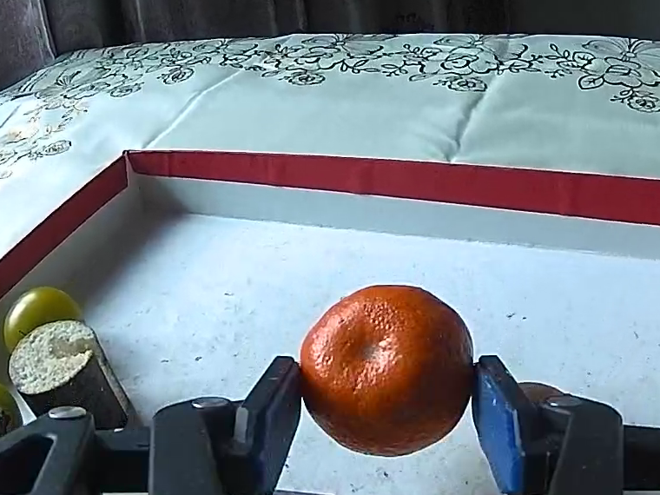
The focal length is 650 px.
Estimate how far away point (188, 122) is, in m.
0.421
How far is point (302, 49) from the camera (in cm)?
52.5
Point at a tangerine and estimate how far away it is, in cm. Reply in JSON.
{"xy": [389, 356], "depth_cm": 12.7}
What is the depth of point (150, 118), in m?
0.437
